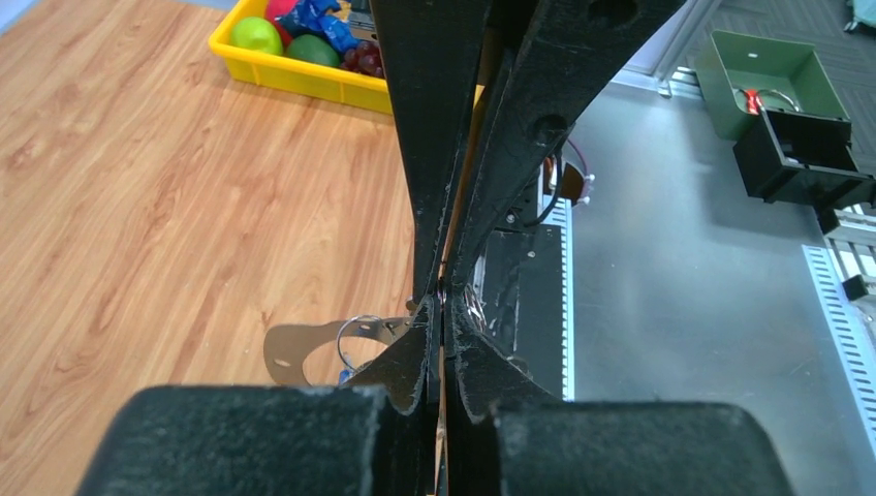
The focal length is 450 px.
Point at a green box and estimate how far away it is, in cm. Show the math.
Pixel: (743, 62)
Edge pixels: (701, 90), (822, 67)
Size in pixels = √((822 - 701)² + (90 - 67)²) = 123 px
Actual size ≈ 21.1 cm
Distance = focal length × actual size / size in pixels = 450 × 21.1 / 123 = 77.2 cm
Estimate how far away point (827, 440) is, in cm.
48.4
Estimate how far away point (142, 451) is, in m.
0.031
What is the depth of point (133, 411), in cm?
3.4
